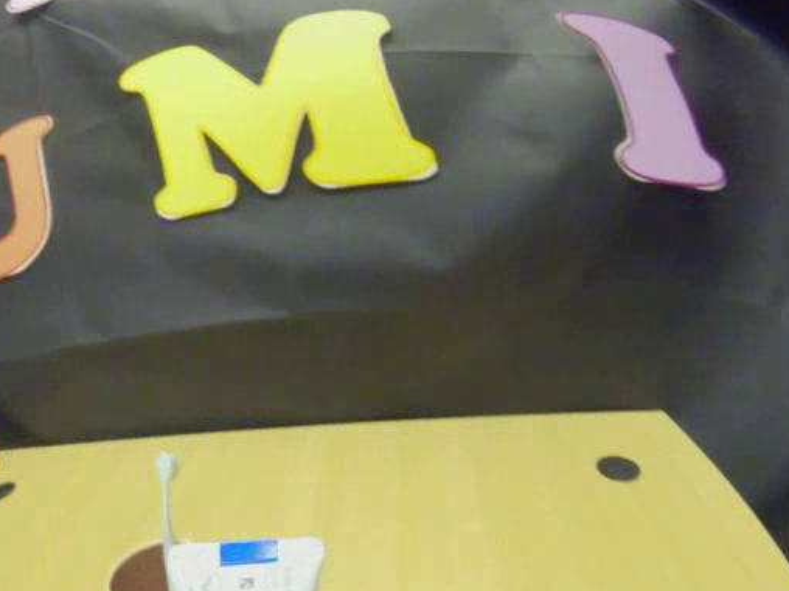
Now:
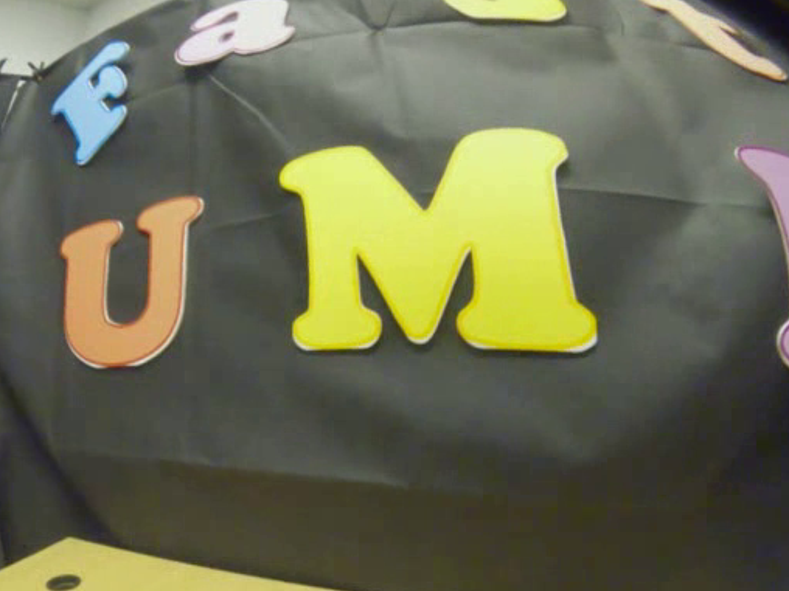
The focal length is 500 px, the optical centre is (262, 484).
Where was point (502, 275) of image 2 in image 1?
[339, 125]
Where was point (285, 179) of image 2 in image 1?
[125, 82]
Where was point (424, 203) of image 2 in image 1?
[258, 80]
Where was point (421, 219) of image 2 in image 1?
[257, 92]
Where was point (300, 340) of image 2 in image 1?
[164, 212]
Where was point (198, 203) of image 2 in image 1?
[46, 121]
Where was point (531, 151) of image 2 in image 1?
[354, 25]
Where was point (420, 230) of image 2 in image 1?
[256, 101]
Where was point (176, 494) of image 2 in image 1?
[81, 380]
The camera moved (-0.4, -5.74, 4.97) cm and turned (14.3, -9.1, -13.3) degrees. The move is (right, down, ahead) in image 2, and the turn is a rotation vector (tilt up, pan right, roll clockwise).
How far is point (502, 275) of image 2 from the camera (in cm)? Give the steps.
In image 1: (339, 125)
Lens distortion: too large to triangulate
Estimated depth ~ 46.8 cm
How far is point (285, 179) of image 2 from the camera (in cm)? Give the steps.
In image 1: (125, 82)
Lens distortion: too large to triangulate
Estimated depth ~ 56.9 cm
